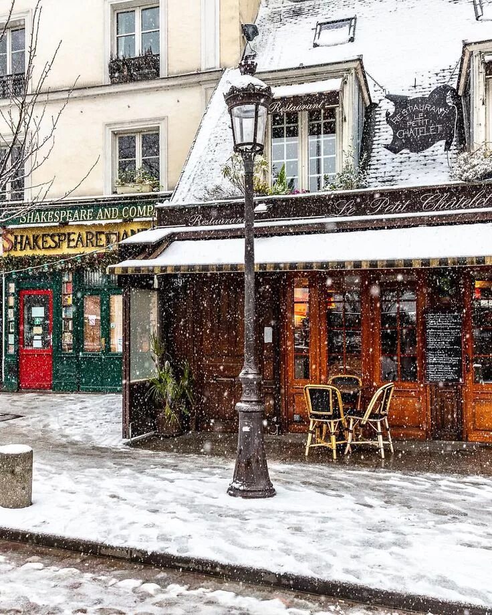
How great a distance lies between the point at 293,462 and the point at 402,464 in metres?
1.44

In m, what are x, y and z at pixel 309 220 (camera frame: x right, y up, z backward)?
(1.00, 1.37, -9.52)

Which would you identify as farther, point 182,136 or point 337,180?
point 182,136

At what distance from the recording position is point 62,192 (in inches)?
569

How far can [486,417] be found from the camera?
912 centimetres

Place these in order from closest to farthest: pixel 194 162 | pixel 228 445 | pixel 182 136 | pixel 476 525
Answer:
1. pixel 476 525
2. pixel 228 445
3. pixel 194 162
4. pixel 182 136

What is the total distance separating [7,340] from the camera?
1583 cm

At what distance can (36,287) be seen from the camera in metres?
15.8

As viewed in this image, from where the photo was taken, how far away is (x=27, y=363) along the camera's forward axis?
51.4 ft

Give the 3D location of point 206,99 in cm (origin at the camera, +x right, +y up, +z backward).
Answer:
(-87, 453, -1312)

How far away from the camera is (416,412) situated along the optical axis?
30.8ft

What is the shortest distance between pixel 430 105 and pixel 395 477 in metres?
6.59

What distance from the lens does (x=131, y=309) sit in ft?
31.3

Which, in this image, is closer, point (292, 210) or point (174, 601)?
point (174, 601)

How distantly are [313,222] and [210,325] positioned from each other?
2.52 m

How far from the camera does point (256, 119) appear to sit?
6.54 m

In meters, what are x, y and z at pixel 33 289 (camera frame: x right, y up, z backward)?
(-5.57, 0.48, -15.79)

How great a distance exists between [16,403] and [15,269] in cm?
361

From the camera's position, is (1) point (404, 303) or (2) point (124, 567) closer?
(2) point (124, 567)

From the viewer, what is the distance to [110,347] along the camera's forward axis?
1516 cm

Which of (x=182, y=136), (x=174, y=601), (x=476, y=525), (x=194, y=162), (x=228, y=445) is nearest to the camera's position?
(x=174, y=601)

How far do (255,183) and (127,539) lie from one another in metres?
6.42

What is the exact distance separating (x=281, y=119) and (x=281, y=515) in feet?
24.0
